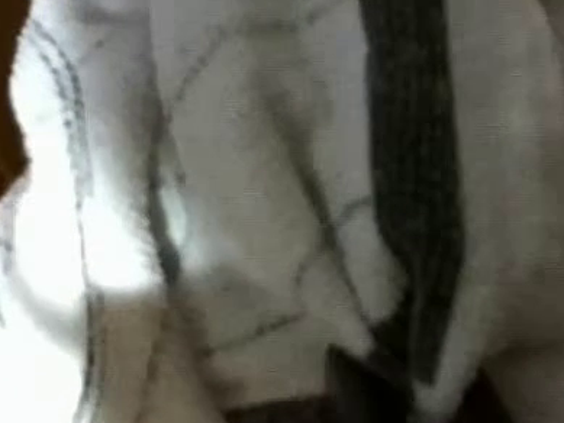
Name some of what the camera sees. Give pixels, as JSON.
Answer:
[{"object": "white towel", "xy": [268, 64]}]

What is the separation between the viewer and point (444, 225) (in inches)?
5.85

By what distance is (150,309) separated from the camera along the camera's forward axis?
15.3cm

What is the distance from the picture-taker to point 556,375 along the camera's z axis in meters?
0.156

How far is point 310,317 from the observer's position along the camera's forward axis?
0.151m

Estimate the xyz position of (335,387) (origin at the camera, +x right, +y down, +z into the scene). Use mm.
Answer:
(7, 25, 149)

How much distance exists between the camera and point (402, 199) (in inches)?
5.88

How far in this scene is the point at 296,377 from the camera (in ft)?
0.500

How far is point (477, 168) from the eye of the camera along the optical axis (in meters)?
0.150

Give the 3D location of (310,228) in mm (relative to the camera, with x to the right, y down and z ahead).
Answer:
(4, 2, 151)

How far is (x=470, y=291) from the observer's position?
14.7 cm
